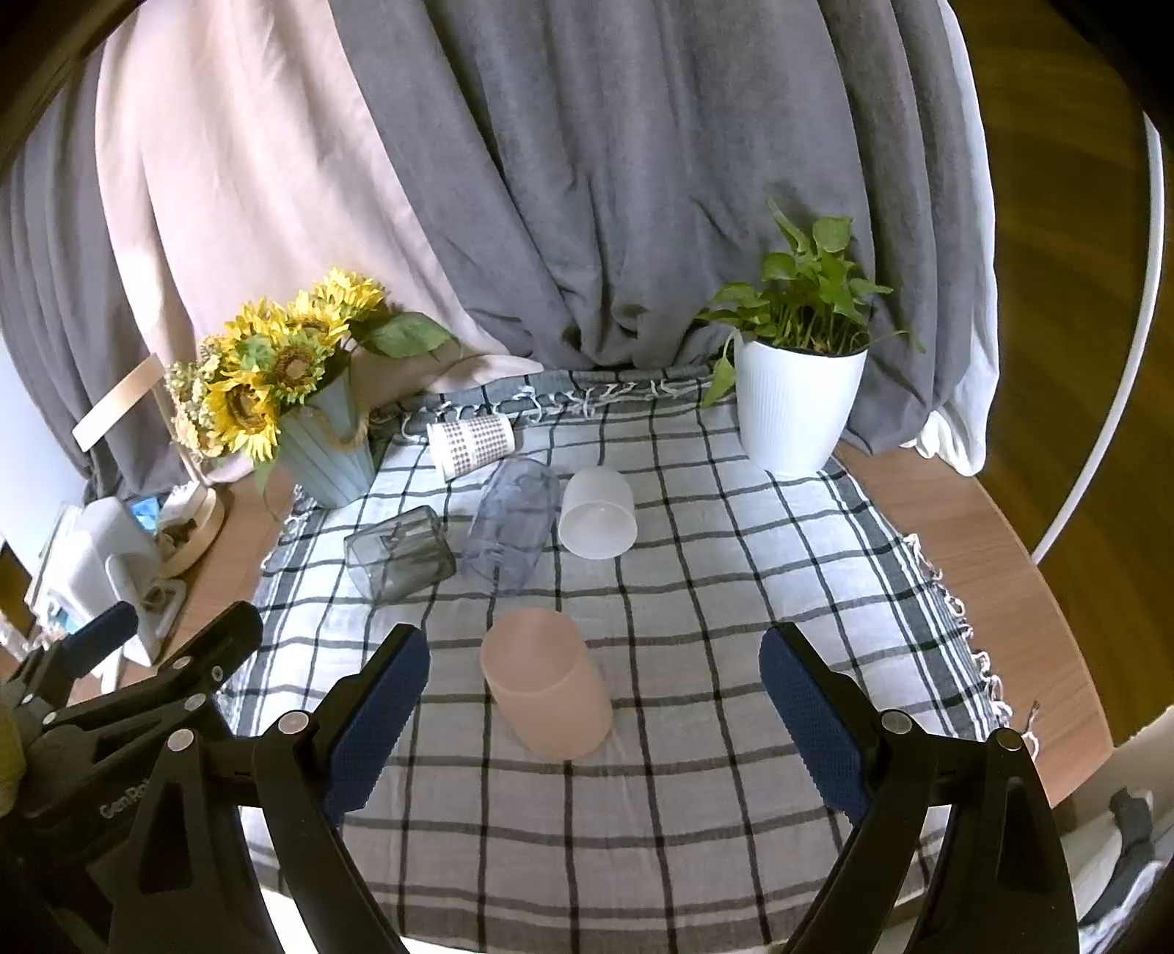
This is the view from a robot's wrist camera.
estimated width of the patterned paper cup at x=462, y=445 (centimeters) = 6
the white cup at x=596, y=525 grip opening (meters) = 0.06
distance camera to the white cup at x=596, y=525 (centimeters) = 40
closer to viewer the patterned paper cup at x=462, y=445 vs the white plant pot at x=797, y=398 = white plant pot
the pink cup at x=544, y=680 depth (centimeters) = 23
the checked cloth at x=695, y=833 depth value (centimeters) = 23
